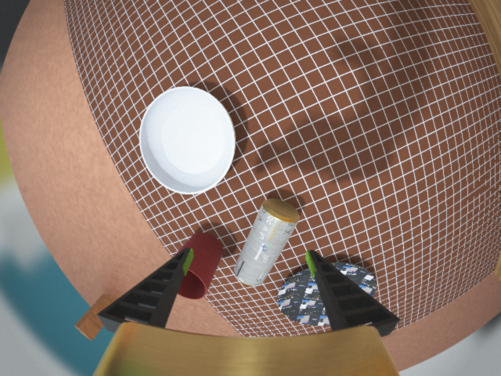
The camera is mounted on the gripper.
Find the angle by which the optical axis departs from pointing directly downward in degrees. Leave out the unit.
23
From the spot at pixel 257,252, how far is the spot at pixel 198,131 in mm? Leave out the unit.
182
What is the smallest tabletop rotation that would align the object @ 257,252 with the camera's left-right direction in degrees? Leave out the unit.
70
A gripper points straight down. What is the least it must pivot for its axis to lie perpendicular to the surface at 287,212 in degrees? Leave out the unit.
90
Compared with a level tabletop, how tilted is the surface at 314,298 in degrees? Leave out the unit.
0
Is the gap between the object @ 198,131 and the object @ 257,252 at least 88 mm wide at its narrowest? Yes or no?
no
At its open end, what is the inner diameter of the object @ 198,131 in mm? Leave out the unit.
137
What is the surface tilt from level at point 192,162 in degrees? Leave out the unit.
0
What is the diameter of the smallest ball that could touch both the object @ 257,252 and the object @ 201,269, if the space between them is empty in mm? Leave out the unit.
26
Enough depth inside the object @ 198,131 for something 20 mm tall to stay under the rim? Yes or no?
yes
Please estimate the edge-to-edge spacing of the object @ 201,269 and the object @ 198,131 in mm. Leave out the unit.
82
